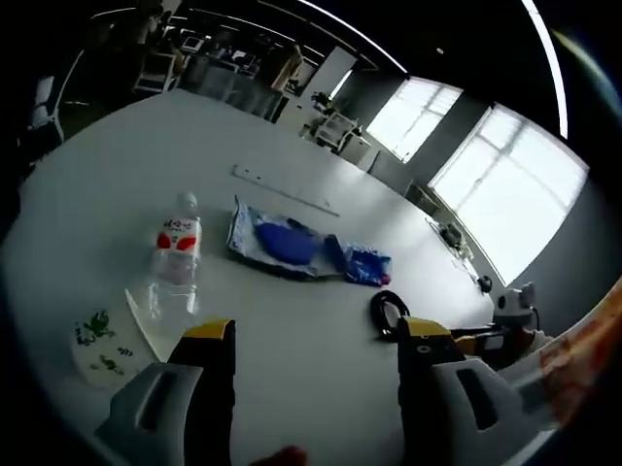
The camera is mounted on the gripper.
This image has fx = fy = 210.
Query: Has the point at x=299, y=133 got more than 5 m of space between it and the camera?
Result: No.
Query: I want to know how far the point at x=426, y=145 is from the camera.
Result: About 2.75 m.
Query: Can you see whether the point at x=480, y=206 or the point at x=211, y=244 is farther from the camera?
Result: The point at x=480, y=206.
